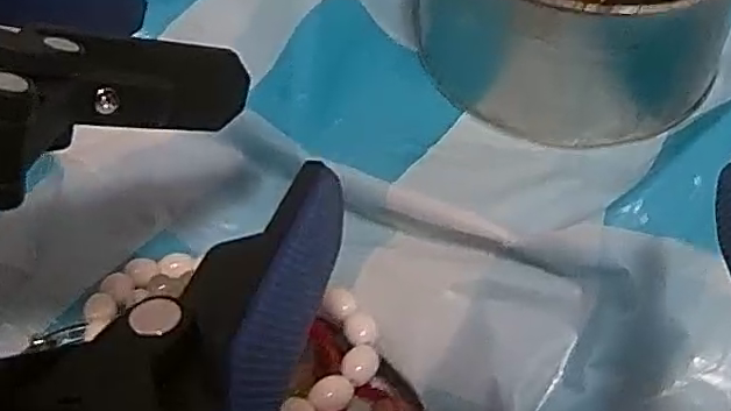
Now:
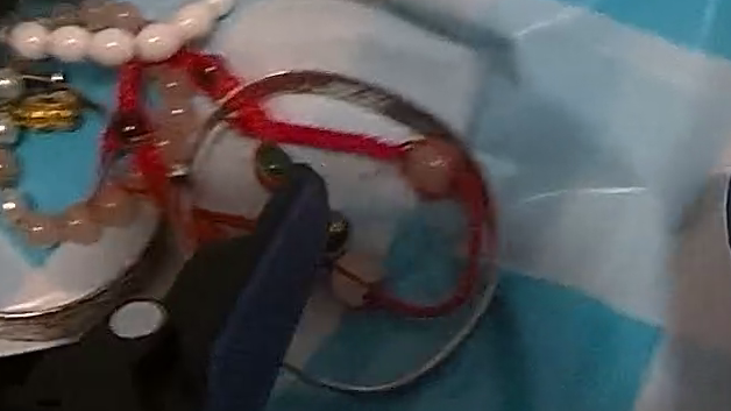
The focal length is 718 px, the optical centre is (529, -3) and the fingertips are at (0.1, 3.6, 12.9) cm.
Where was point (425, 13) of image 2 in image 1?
[541, 257]
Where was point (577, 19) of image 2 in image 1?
[666, 250]
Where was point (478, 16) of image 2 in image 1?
[588, 257]
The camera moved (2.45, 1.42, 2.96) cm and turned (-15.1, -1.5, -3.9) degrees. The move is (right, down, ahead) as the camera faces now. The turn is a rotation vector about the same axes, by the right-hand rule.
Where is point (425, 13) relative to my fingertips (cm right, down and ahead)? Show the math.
In image 1: (541, 257)
Lens distortion: small
Without the rotation = (541, 257) rotated by (15.1, 1.5, 3.9) degrees = (548, 58)
Shift in x = 548 - 425 = 123 px
Pixels from centre = 548 - 529 = 19 px
Depth = (focal length × move right - pixels from centre × move ahead) / shift = (718 × 2.45 - 19 × 2.96) / 123 = (1759.1 - 56.24) / 123 = 1702.86 / 123 = 13.8 cm
Right of the camera = (x - centre x) × depth / focal length = (425 - 529) × 13.8 / 718 = -2.0 cm
Down from the camera = (y - centre y) × depth / focal length = (13 - (-3)) × 13.8 / 718 = 0.3 cm
Offset = (right, down, depth) - fingertips = (-2.0, 0.3, 13.8) - (0.1, 3.6, 12.9) = (-2.1, -3.3, 0.9) cm
If I closed now, would that point be between the fingertips? no
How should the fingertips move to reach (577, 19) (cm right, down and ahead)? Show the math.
In image 1: (666, 250)
Lens distortion: too large to triangulate
Depth by eye ≈ 13.7 cm
Right of the camera = (x - centre x) × depth / focal length = (577 - 529) × 13.7 / 718 = 0.9 cm
Down from the camera = (y - centre y) × depth / focal length = (19 - (-3)) × 13.7 / 718 = 0.4 cm
Offset = (right, down, depth) - fingertips = (0.9, 0.4, 13.7) - (0.1, 3.6, 12.9) = (0.8, -3.2, 0.8) cm
If I closed now, would that point be between the fingertips? no
